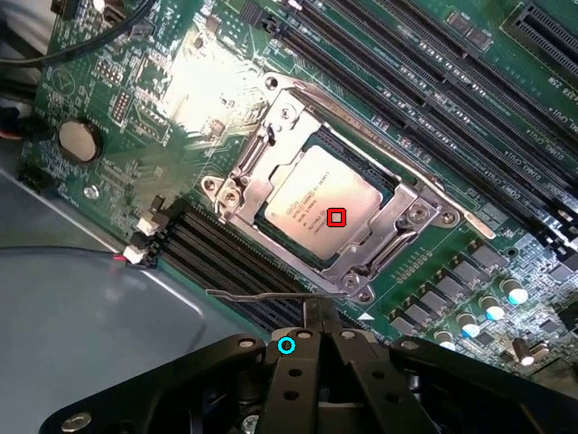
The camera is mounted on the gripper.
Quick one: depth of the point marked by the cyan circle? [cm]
10.9 cm
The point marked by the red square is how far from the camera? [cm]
15.7 cm
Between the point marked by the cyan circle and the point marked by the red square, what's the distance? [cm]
6.5 cm
